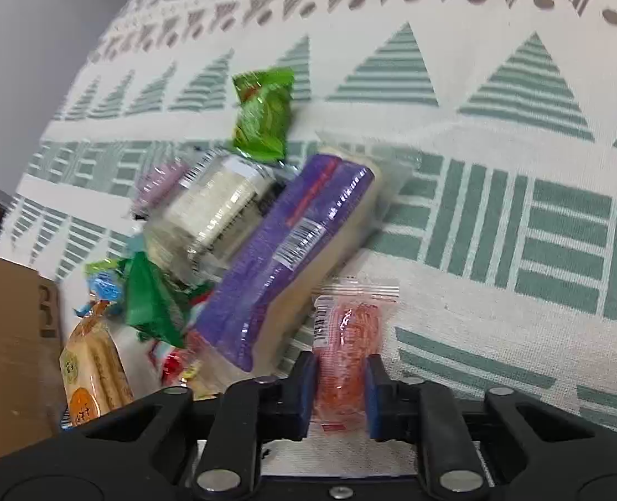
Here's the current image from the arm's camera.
A string stretched from the spot at pixel (294,458) to the spot at pixel (141,360) would measure twelve centimetres.
A string stretched from the spot at pixel (610,42) to the spot at pixel (492,110) would measure ten centimetres.
A string stretched from the spot at pixel (57,28) to the spot at pixel (371,456) would measure one hundred sixty-five centimetres.
The spot at pixel (371,456) sits fifteen centimetres from the camera.
